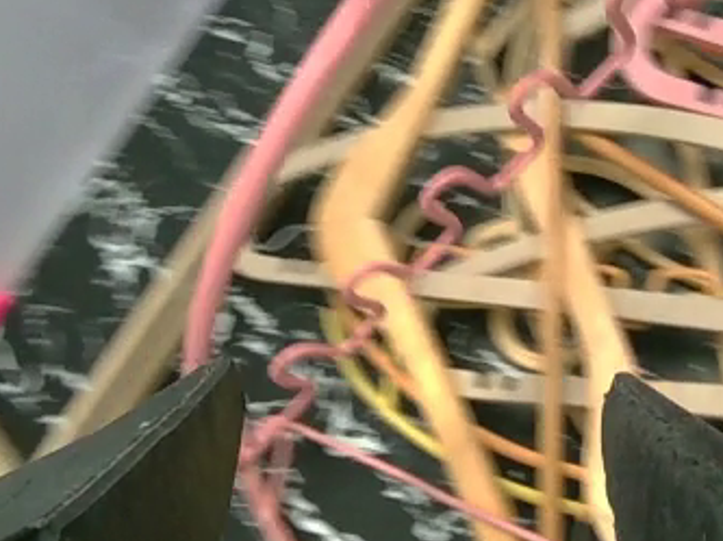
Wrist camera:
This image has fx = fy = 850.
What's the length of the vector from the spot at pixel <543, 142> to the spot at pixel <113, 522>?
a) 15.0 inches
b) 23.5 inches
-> a
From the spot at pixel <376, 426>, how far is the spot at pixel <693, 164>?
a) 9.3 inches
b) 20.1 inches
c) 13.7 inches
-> a
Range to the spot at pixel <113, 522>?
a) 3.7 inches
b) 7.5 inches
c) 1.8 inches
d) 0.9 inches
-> a
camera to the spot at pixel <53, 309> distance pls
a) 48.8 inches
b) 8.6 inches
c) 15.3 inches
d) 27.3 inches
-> d
